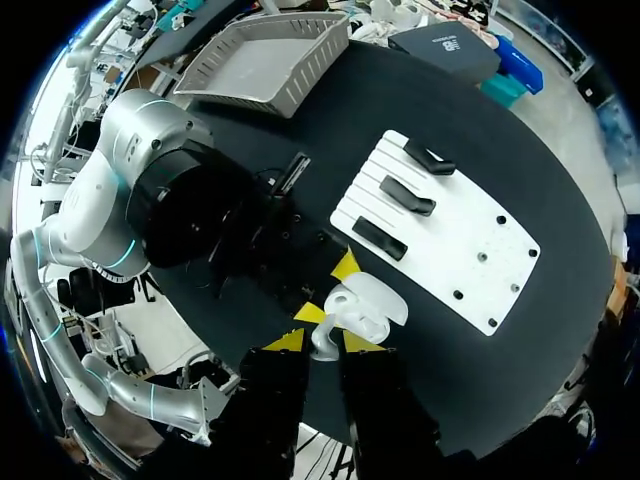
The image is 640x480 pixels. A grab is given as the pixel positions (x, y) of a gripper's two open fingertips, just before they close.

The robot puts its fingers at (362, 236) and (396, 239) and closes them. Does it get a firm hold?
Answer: No

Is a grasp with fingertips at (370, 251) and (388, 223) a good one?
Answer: Yes

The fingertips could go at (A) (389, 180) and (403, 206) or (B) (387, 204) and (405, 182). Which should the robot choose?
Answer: B

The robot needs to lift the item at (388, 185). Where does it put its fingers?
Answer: [[396, 213], [413, 184]]

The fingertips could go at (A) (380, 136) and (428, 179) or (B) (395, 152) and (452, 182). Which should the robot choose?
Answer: B

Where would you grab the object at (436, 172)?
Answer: [[419, 173], [434, 150]]

